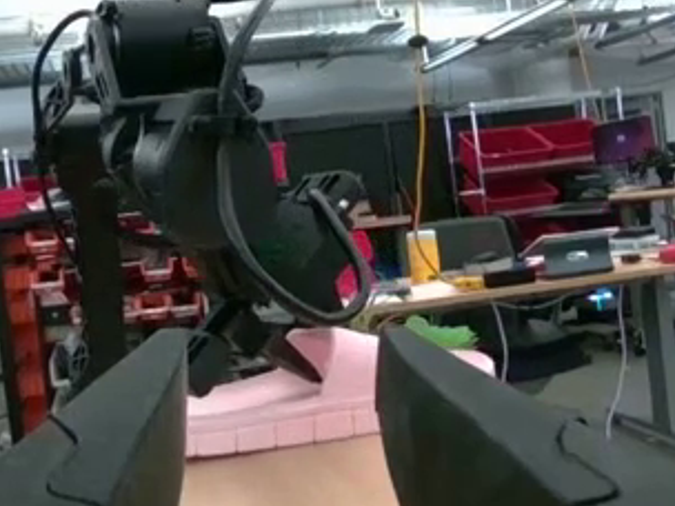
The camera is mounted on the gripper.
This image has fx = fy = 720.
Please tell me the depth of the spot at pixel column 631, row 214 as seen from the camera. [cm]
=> Close to 451.0 centimetres.
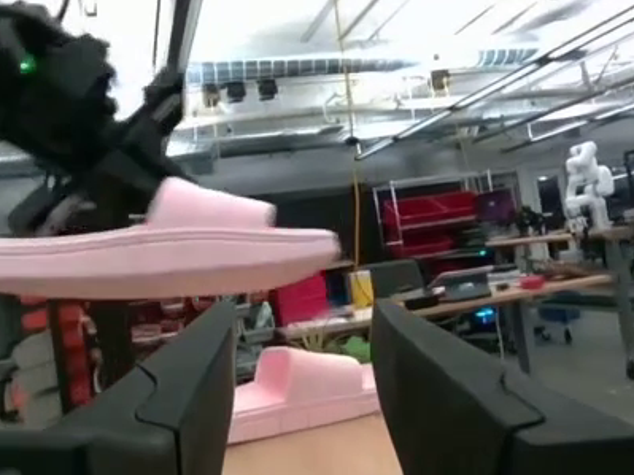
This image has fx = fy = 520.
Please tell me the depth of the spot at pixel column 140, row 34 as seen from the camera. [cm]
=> Close to 362.2 centimetres.
